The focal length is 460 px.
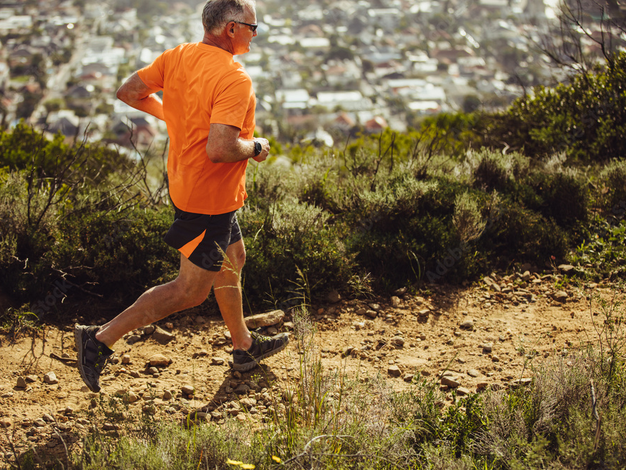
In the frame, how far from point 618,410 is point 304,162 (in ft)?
12.9

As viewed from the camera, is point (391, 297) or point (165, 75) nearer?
point (165, 75)

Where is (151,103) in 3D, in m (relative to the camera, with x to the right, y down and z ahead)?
(-0.90, -0.73, 2.56)

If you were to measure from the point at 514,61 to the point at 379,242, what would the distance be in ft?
128

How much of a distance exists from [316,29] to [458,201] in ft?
148

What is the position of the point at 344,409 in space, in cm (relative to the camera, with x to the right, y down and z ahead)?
(15, 83, 220)

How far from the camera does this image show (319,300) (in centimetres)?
365

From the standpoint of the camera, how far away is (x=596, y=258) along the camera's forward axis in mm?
4090

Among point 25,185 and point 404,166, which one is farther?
point 404,166

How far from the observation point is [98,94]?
24.0 meters

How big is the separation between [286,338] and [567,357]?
165cm

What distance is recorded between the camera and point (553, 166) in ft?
16.8

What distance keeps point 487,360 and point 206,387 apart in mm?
1777

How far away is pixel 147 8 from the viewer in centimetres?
3847

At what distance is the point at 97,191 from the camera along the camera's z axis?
4164 mm

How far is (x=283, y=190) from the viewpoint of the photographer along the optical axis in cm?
469

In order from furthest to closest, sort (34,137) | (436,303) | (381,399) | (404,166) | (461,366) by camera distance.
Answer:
1. (34,137)
2. (404,166)
3. (436,303)
4. (461,366)
5. (381,399)

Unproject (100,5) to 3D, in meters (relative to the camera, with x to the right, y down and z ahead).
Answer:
(-16.55, -17.81, 35.63)

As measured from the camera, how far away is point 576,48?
726cm

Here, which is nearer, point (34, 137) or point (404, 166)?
point (404, 166)

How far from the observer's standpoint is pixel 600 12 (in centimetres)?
658

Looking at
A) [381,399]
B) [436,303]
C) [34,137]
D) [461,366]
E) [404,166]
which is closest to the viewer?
[381,399]

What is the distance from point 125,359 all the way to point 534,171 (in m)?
4.50
